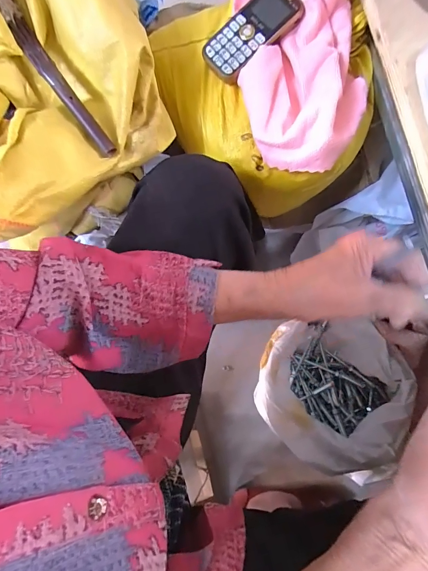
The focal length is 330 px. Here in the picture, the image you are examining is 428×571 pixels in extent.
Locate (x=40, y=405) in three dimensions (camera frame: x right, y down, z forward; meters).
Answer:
(-0.127, 0.089, 0.247)

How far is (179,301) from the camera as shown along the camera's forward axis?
285 mm

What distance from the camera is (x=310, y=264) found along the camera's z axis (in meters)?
0.26

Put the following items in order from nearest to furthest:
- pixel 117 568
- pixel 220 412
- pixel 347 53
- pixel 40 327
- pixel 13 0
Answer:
pixel 117 568, pixel 40 327, pixel 13 0, pixel 347 53, pixel 220 412

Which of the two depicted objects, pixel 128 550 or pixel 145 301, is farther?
pixel 145 301

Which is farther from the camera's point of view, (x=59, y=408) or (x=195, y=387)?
(x=195, y=387)

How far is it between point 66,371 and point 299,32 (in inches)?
18.58

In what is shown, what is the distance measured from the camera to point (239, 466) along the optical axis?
0.70 m

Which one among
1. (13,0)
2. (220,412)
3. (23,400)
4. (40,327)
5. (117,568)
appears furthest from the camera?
(220,412)

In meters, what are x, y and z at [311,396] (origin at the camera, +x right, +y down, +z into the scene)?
(0.198, 0.225, 0.645)

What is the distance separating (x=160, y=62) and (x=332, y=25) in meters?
0.23

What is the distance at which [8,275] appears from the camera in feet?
0.82

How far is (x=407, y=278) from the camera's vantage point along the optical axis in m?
0.25

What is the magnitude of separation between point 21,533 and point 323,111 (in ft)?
1.49

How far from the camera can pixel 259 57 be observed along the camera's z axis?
1.323 feet

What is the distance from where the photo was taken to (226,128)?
0.42 m

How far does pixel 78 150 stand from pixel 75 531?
0.35 m

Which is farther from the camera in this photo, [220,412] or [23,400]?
[220,412]

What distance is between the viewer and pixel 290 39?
1.352 ft

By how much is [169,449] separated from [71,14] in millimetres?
461

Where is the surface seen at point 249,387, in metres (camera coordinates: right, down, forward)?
(0.084, 0.234, 0.740)

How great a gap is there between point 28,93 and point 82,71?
7.1 cm

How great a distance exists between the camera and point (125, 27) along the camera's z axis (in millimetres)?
344
